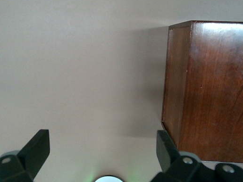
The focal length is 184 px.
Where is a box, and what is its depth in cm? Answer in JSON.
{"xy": [216, 92], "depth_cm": 42.2}
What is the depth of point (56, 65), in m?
0.65
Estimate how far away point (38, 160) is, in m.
0.13
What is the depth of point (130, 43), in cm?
62.3
